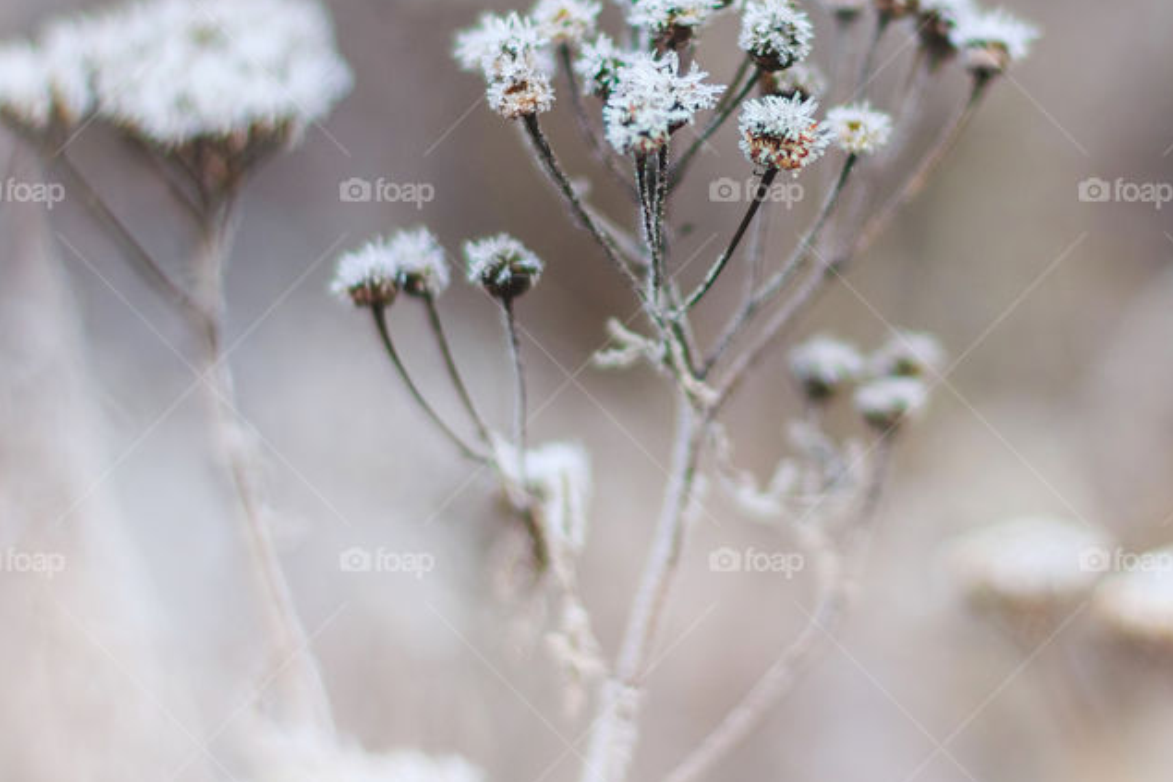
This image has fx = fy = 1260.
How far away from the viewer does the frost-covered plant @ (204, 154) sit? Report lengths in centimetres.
approx. 15.0 centimetres
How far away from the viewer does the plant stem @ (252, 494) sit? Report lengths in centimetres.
approx. 13.8 centimetres
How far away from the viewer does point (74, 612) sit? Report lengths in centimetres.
approx. 22.1 centimetres
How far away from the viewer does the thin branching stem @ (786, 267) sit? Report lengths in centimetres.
approx. 12.2 centimetres
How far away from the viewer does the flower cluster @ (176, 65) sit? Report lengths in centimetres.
approx. 15.3 centimetres
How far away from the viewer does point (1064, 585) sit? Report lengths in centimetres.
approx. 19.6 centimetres
